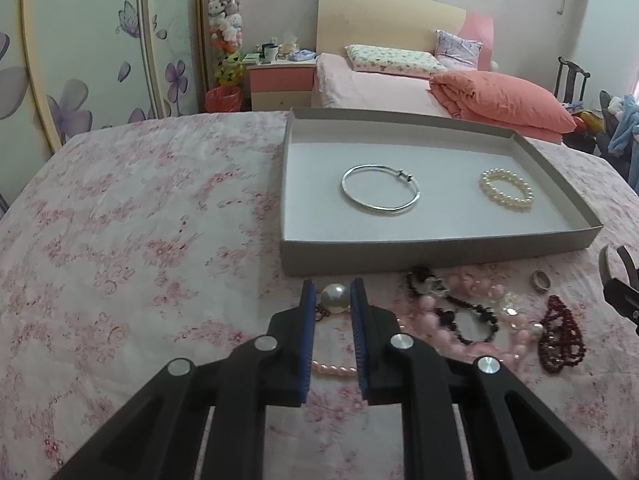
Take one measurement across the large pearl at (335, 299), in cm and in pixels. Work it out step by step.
Real span ≈ 1.4 cm
Edges: (335, 283), (335, 313)
Span in pixels = 313 - 283 = 30 px
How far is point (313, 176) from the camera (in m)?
0.27
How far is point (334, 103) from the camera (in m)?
1.23
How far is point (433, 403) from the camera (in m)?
0.05
